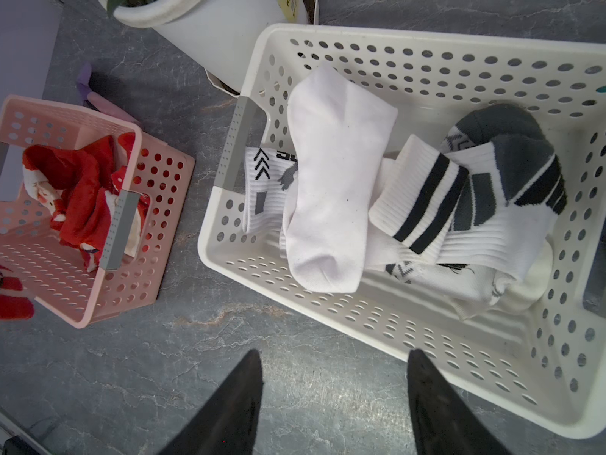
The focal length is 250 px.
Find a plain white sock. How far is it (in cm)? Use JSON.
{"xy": [342, 120], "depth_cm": 20.7}
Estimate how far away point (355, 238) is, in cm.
18.7
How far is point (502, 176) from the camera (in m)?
0.178
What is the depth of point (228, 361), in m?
0.298
